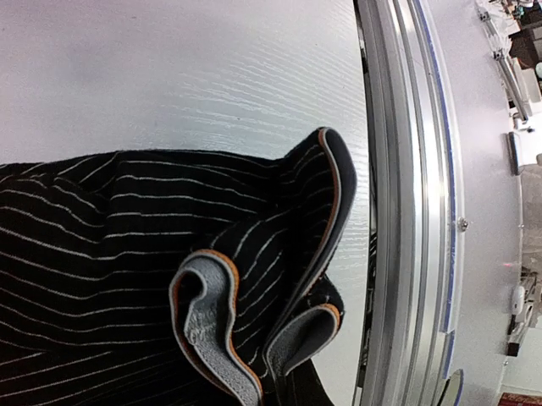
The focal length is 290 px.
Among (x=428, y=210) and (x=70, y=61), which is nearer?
(x=70, y=61)

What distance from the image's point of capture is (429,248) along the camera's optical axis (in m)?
0.163

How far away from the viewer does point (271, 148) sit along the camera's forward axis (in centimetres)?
11.6

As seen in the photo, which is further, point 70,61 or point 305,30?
point 305,30

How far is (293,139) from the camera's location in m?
0.123

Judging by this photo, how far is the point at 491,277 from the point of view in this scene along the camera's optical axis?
26.0cm

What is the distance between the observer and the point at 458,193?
19.1 cm

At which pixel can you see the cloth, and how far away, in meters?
[127, 245], 0.076 meters

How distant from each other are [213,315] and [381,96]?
159mm

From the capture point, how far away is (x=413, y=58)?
0.587ft

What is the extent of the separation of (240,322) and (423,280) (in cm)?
14.0

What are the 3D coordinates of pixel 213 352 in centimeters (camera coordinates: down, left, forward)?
(3.9, 1.2, 6.5)

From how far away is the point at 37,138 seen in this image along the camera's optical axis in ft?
0.228

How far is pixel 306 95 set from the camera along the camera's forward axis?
12.9cm

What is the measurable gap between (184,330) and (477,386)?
44.0cm

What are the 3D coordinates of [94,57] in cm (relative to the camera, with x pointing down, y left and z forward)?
(-4.9, 5.8, 8.0)

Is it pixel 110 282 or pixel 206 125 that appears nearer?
pixel 110 282

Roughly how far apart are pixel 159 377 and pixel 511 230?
51.1 centimetres

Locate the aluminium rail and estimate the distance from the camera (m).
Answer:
(406,169), 0.160 m
